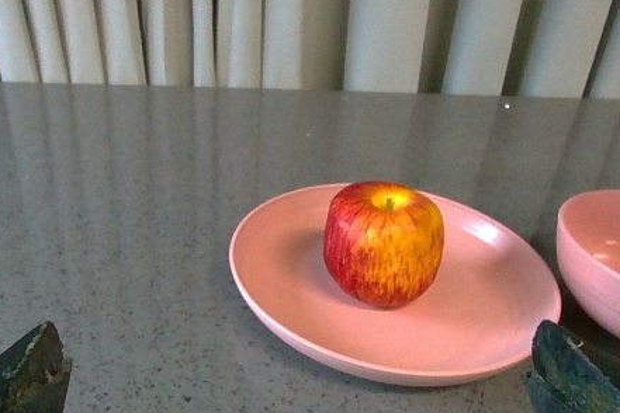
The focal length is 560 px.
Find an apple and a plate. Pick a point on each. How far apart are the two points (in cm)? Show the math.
Apple: at (385, 243), depth ~ 30.4 cm
Plate: at (273, 309), depth ~ 32.4 cm
Offset across the image ~ 7.1 cm
Depth offset = 32.4 - 30.4 = 2.0 cm
Distance = sqrt(offset across the image**2 + depth offset**2) = sqrt(7.1**2 + 2.0**2) = 7.4 cm
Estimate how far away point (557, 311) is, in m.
0.301
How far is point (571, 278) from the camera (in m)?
0.315
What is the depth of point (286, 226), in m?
0.400
